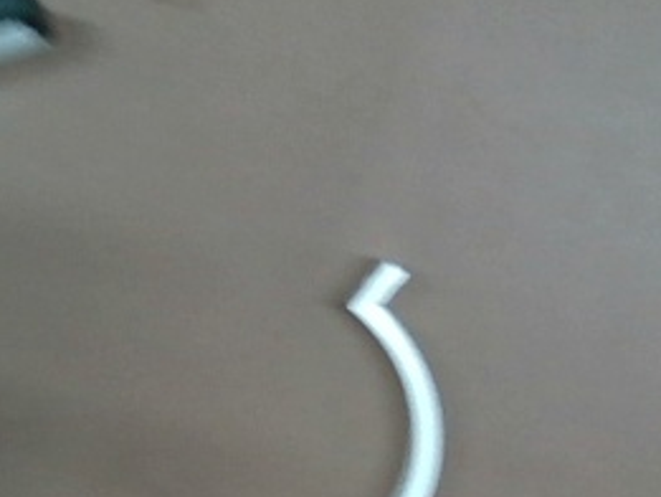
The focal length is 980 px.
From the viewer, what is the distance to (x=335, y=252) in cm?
43.6

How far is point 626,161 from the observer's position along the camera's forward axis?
0.44m

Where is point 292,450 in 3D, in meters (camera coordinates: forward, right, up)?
(0.441, -0.017, -0.092)

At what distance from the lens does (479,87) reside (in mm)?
433

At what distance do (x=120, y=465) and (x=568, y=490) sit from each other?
8.20 inches

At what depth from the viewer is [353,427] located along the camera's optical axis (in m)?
0.44

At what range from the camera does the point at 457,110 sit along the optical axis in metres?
0.43

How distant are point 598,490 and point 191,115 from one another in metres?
0.25

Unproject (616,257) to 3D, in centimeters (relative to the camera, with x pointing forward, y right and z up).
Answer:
(44.0, 12.8, -0.4)

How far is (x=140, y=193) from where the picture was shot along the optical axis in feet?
1.41

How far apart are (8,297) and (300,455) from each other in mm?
145

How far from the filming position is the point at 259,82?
42.9cm

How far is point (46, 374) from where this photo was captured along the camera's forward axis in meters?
0.43

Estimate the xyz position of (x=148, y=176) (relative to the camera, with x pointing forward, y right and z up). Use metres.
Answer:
(0.431, -0.077, 0.029)

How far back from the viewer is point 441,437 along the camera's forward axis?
0.44 m

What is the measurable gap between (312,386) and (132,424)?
0.271 feet

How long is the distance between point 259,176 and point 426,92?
8.0 cm

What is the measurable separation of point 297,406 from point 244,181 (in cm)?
10.2
